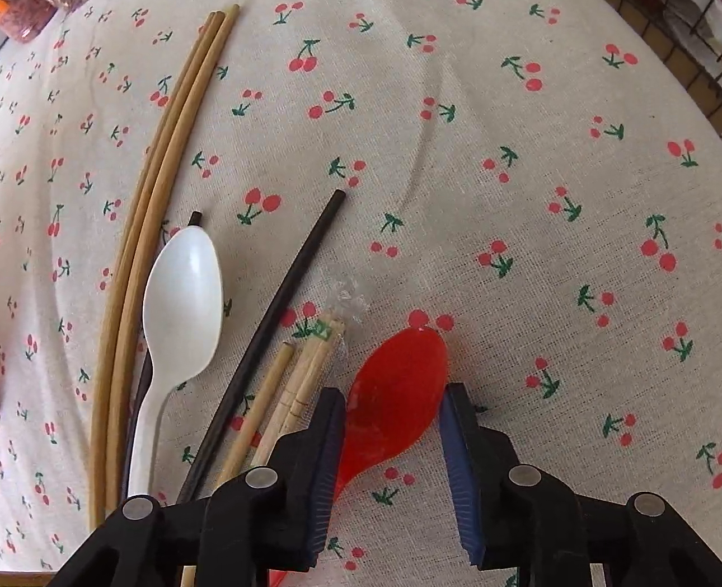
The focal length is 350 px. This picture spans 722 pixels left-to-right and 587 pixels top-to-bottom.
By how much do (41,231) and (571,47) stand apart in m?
0.269

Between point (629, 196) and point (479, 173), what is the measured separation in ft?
0.175

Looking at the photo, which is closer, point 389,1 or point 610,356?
point 610,356

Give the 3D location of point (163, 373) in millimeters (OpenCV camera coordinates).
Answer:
(-74, 30, 140)

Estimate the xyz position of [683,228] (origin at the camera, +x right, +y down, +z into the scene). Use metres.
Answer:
(0.109, -0.022, 0.108)

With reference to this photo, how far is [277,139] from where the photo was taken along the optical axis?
14.8cm

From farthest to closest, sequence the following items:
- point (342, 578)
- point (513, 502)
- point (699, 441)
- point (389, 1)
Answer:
point (389, 1) → point (342, 578) → point (699, 441) → point (513, 502)

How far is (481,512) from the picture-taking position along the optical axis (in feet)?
0.233

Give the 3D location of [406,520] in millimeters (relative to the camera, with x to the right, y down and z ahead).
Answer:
(13, 74, 119)

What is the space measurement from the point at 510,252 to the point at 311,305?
67 mm

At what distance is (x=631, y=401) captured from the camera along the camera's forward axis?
0.106 m

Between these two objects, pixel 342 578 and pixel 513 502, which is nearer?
pixel 513 502

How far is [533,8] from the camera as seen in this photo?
0.131 meters

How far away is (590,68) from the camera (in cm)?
12.2

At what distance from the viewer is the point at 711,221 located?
0.106 m

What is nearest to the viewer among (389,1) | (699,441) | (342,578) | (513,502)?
(513,502)

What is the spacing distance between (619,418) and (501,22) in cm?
15.4

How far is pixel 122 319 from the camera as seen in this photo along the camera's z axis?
150mm

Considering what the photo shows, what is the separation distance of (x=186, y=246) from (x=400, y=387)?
0.084m

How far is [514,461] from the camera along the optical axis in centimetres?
8.6

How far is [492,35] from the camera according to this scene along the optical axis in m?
0.134

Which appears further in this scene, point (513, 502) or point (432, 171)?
point (432, 171)
